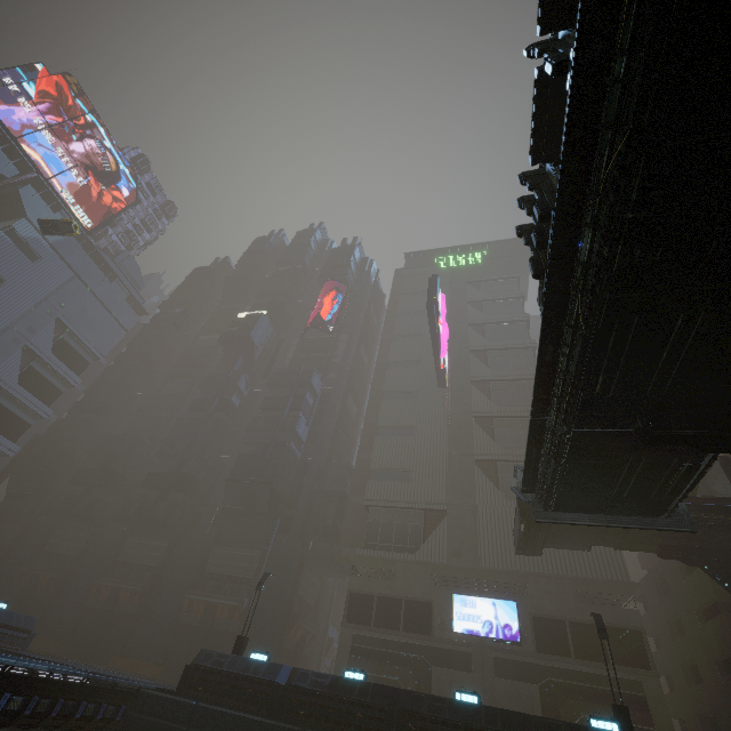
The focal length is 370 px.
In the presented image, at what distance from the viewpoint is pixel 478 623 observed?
3042 cm

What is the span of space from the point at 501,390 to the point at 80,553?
2182 inches

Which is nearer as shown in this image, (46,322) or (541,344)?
(541,344)

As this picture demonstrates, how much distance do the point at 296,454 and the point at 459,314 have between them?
1332 inches

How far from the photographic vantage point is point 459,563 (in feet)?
112

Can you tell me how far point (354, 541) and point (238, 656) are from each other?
21.1m

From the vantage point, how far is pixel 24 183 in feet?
170

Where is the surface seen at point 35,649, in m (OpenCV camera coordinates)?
(-33.30, 28.68, 36.94)

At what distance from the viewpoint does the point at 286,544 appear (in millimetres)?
39250

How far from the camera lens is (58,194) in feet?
179

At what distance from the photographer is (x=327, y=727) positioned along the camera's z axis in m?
17.9

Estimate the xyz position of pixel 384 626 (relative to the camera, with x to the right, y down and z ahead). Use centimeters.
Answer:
(165, 2292, 3209)

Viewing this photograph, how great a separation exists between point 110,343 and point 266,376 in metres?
27.4

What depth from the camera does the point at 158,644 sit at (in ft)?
115

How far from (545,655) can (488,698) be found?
5412 millimetres

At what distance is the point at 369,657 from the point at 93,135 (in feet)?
271

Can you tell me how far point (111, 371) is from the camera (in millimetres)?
64875

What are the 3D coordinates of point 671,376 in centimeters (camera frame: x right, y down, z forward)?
(772, 27, 923)

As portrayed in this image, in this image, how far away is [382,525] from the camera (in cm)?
3884

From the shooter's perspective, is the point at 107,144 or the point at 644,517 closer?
the point at 644,517

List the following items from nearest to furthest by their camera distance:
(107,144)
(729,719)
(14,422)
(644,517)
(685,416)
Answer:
(685,416) < (644,517) < (729,719) < (14,422) < (107,144)

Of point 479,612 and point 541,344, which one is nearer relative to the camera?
point 541,344

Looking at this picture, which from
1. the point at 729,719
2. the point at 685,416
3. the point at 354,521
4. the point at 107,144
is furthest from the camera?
the point at 107,144
